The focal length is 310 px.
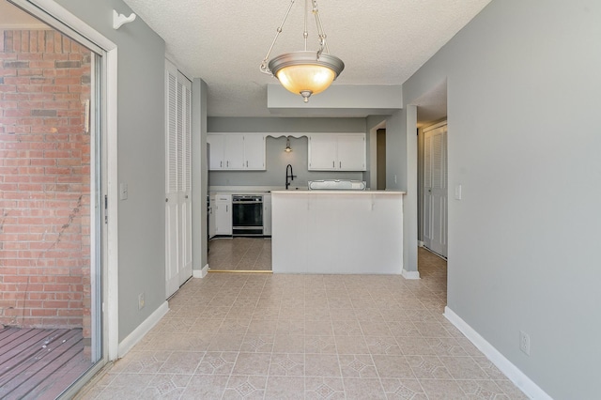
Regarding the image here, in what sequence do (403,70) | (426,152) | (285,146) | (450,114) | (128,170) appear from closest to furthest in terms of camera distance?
(128,170) → (450,114) → (403,70) → (426,152) → (285,146)

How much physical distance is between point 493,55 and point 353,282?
103 inches

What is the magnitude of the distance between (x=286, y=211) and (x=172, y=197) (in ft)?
4.68

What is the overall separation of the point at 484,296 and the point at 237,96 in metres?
3.98

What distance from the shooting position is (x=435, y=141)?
506 cm

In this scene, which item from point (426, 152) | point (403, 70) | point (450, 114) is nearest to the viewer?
point (450, 114)

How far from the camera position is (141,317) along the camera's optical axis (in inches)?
93.7

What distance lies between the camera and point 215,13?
7.51 ft

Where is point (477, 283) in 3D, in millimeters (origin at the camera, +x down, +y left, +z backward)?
(611, -1302, -2285)

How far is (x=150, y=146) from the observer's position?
2.54 meters

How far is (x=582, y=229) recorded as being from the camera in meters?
1.42

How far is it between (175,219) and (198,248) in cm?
68

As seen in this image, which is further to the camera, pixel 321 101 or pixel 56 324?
pixel 321 101

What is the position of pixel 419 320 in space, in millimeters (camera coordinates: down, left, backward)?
(1034, -1018, -2662)

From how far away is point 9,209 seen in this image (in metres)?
1.70

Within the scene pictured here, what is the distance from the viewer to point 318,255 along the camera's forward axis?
13.3ft

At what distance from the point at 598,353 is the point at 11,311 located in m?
2.96

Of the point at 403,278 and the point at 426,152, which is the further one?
the point at 426,152

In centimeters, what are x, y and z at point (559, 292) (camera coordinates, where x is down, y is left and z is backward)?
(46, -129, -155)

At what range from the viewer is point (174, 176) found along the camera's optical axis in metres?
3.21

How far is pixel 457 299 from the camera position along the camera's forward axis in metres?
2.57

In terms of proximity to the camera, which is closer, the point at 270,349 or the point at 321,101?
the point at 270,349

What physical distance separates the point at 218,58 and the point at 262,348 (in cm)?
273
